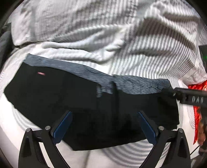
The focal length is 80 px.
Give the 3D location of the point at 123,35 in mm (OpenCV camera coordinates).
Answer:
(59, -163, 207)

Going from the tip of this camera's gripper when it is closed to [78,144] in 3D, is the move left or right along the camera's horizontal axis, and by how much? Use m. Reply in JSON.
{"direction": "left", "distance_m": 0.054}

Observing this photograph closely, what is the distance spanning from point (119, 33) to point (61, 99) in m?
0.266

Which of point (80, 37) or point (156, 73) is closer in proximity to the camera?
point (80, 37)

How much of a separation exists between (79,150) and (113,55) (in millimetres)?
306

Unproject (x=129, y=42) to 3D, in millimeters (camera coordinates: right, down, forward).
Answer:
(87, -158, 231)

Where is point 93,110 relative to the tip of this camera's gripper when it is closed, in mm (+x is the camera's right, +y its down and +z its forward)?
(-25, 18, 52)

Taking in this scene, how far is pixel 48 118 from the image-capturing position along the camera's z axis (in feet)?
0.495

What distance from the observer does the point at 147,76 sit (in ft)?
0.862

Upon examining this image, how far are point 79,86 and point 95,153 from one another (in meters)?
0.185

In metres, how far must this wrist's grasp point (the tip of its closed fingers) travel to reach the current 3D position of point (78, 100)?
0.089

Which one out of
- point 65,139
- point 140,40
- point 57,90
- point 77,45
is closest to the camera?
point 65,139

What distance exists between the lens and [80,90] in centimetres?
20.3

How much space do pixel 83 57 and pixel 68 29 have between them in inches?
4.95

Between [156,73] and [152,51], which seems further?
[156,73]

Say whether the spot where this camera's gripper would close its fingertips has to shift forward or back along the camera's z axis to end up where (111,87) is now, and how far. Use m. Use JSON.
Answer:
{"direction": "forward", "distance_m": 0.065}

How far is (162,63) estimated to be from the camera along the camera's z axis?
0.249m

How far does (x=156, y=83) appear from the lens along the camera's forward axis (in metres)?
0.193

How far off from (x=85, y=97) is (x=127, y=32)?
0.224 m

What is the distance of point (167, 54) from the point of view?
216 millimetres

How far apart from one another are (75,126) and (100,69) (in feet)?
0.629

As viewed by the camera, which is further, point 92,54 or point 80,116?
point 92,54

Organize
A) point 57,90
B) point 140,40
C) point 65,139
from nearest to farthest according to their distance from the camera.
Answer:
point 65,139 < point 57,90 < point 140,40

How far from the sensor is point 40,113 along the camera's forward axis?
0.489 feet

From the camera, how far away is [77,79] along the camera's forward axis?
0.201m

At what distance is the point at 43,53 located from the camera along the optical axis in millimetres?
233

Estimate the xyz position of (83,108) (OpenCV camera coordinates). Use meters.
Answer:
(-0.049, 0.050, 0.185)
